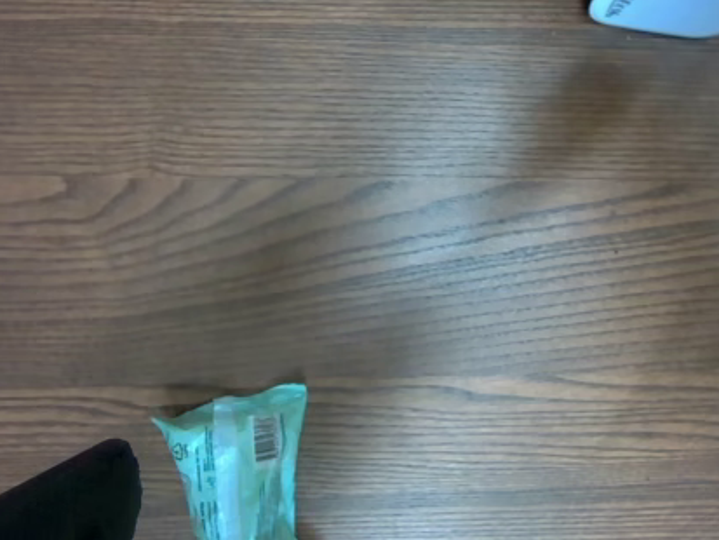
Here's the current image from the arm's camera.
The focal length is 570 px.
What's the distance from my viewpoint to the spot at [321, 263]?
Options: 0.244 meters | 0.344 meters
0.344 meters
distance from camera to the spot at [427, 293]?
Options: 0.539 meters | 0.138 meters | 0.342 meters | 0.217 meters
0.342 meters
I need the actual distance from the spot at [427, 293] to the spot at [528, 16], not the on-screen one.
Options: 0.179 meters | 0.745 meters | 0.365 meters | 0.088 meters
0.179 meters
